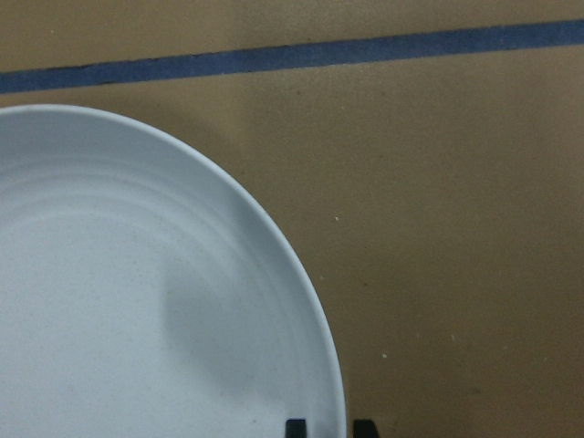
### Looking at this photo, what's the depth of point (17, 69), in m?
The depth is 0.191 m.

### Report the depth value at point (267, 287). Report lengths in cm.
15.7 cm or so.

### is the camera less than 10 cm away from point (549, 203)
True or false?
false

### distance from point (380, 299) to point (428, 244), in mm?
Straight line: 29 mm.

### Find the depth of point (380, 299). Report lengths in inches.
It's about 6.6 in away.

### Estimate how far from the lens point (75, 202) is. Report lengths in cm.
17.5 cm, roughly.

